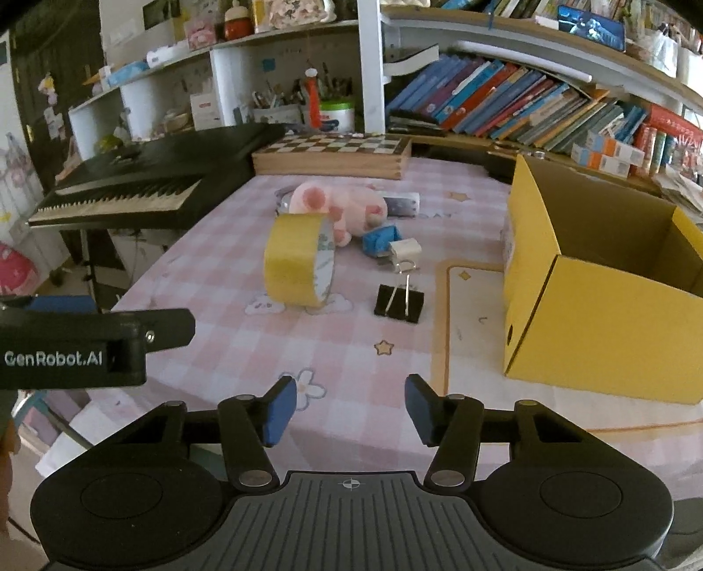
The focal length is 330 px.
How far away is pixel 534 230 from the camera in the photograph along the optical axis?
0.704 ft

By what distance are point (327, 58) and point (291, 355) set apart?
0.86 metres

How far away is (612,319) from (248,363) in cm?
27.7

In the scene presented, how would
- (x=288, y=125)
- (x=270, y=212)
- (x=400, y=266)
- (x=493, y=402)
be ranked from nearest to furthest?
(x=493, y=402)
(x=400, y=266)
(x=270, y=212)
(x=288, y=125)

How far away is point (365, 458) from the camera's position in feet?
0.68

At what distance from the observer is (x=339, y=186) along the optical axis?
0.34 m

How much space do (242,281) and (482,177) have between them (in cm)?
45.6

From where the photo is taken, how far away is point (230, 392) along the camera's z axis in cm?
23.9

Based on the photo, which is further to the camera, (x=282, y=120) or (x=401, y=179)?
(x=282, y=120)

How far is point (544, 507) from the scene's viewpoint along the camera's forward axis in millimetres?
42

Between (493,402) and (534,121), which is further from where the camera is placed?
(534,121)

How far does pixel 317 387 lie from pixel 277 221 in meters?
0.14

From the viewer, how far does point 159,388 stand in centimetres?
24.9

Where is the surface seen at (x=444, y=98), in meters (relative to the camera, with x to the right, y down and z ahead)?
(0.198, -0.445, 0.592)

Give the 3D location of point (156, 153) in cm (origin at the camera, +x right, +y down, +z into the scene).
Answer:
(-52.0, -39.6, 68.6)

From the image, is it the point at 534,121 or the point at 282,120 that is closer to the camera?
the point at 534,121

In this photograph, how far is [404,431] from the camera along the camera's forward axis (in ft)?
0.69

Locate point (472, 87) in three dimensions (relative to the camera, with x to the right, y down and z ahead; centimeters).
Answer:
(25.4, -46.2, 55.6)

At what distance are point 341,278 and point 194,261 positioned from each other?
0.20 meters

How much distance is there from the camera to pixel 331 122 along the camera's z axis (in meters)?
0.67

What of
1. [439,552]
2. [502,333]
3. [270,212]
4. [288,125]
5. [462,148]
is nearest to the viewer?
[439,552]

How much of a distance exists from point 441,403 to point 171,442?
0.08 m

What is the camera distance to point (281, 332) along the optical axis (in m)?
0.28
